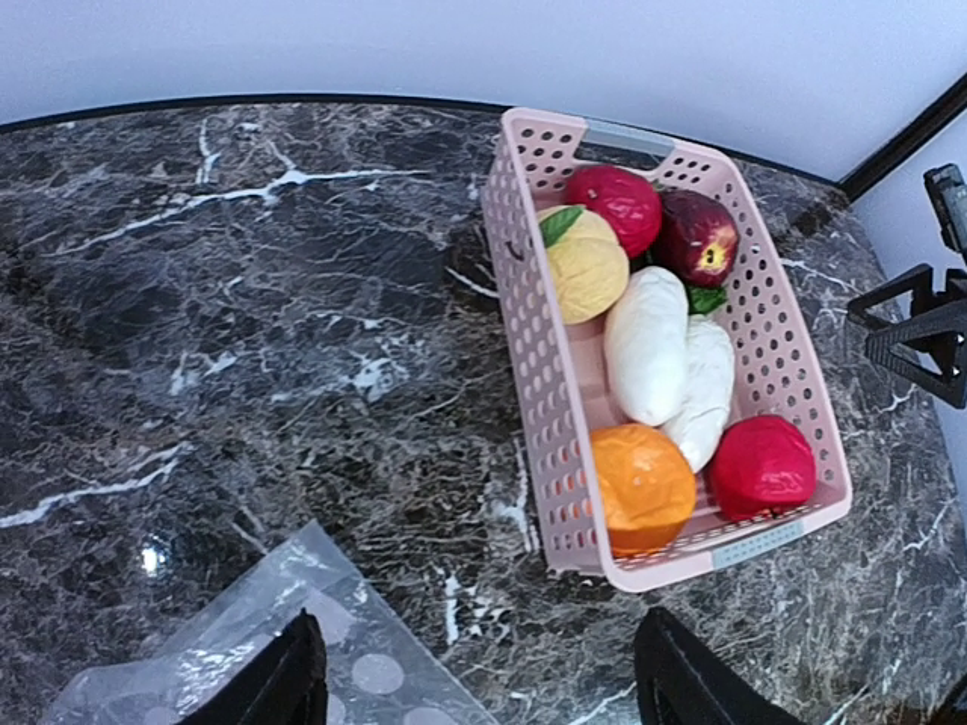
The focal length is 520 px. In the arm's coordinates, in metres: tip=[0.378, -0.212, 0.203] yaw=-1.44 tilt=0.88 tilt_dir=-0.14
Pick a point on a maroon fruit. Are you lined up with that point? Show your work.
Maroon fruit: pixel (697, 245)
Where the gripper would land if it went straight down: (377, 603)
Error right in the image: about 0.204 m
Error up in the image: about 0.226 m
Image right, in the arm's axes = (cos(yaw), sin(yaw)) = (cos(-1.44), sin(-1.44)) = (0.130, -0.991)
Image up, in the arm's axes = (-sin(yaw), cos(yaw)) = (0.991, 0.130)
Move = error right * image right + error up * image up = 0.204 * (0.130, -0.991) + 0.226 * (0.991, 0.130) = (0.250, -0.173) m
Goal = tip + move = (0.378, -0.212) + (0.250, -0.173) = (0.628, -0.385) m
Distance to move = sqrt(0.250^2 + (-0.173)^2) = 0.304 m
Lined up (within 0.02 m)? 0.304 >= 0.02, so no
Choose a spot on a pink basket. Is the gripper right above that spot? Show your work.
Pink basket: pixel (559, 361)
Where the gripper would land if it went straight down: (377, 603)
Error right in the image: about 0.077 m
Error up in the image: about 0.117 m
Image right, in the arm's axes = (cos(yaw), sin(yaw)) = (cos(-1.44), sin(-1.44)) = (0.130, -0.991)
Image up, in the arm's axes = (-sin(yaw), cos(yaw)) = (0.991, 0.130)
Move = error right * image right + error up * image up = 0.077 * (0.130, -0.991) + 0.117 * (0.991, 0.130) = (0.126, -0.061) m
Goal = tip + move = (0.378, -0.212) + (0.126, -0.061) = (0.504, -0.273) m
Distance to move = sqrt(0.126^2 + (-0.061)^2) = 0.140 m
Lined up (within 0.02 m)? 0.140 >= 0.02, so no
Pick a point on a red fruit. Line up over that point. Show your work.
Red fruit: pixel (612, 192)
Where the gripper would land if it went straight down: (377, 603)
Error right in the image: about 0.135 m
Error up in the image: about 0.253 m
Image right, in the arm's axes = (cos(yaw), sin(yaw)) = (cos(-1.44), sin(-1.44)) = (0.130, -0.991)
Image up, in the arm's axes = (-sin(yaw), cos(yaw)) = (0.991, 0.130)
Move = error right * image right + error up * image up = 0.135 * (0.130, -0.991) + 0.253 * (0.991, 0.130) = (0.268, -0.101) m
Goal = tip + move = (0.378, -0.212) + (0.268, -0.101) = (0.646, -0.313) m
Distance to move = sqrt(0.268^2 + (-0.101)^2) = 0.286 m
Lined up before moving (within 0.02 m)? 0.286 >= 0.02, so no
